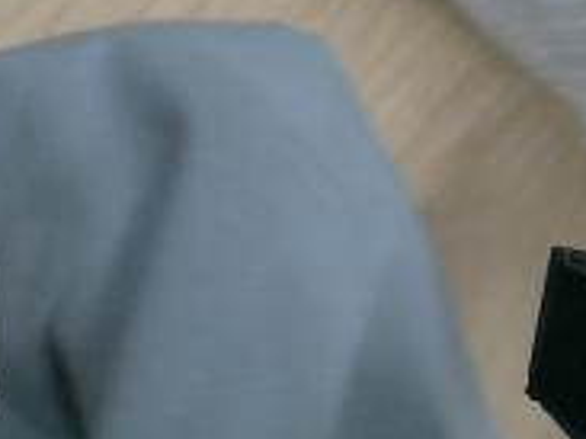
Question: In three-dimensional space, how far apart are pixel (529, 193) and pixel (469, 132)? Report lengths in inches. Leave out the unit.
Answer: 1.0

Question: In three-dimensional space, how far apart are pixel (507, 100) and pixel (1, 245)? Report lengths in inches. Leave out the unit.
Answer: 6.0

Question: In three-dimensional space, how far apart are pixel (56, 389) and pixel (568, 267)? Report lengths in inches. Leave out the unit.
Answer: 4.1

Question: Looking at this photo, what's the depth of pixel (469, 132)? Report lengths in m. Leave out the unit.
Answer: 0.212

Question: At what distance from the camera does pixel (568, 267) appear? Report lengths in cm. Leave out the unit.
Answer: 9.4

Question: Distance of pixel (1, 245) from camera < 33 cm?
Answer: yes

